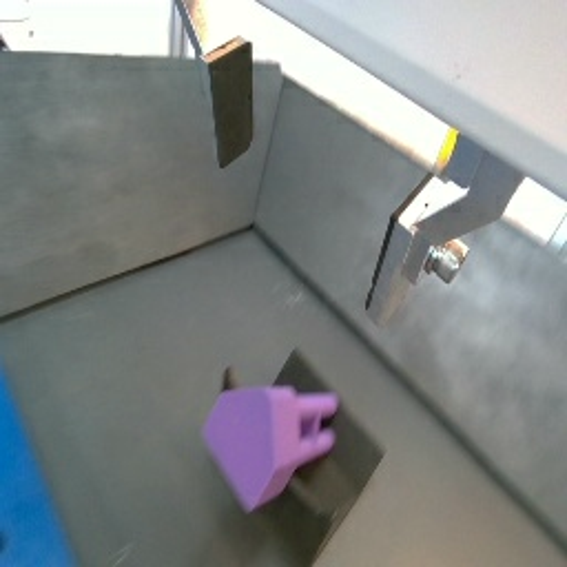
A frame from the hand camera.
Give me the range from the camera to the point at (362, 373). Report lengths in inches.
Roughly 17.0 inches.

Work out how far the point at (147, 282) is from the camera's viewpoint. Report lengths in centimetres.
Roughly 44.3 centimetres.

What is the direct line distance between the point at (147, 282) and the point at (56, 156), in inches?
Roughly 5.8 inches.

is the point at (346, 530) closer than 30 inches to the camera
Yes.

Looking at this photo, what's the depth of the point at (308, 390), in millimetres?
Roughly 361 millimetres.

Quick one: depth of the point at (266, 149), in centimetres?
Roughly 59.7 centimetres.

